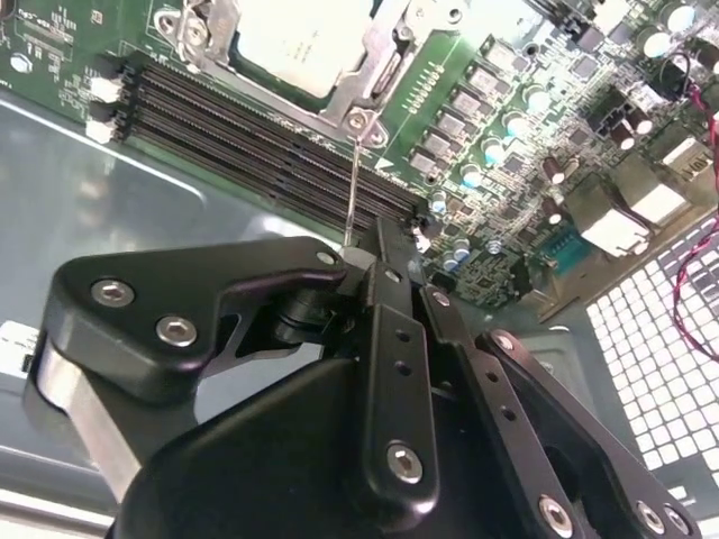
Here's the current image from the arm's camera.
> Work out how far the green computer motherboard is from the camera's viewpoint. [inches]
7.3
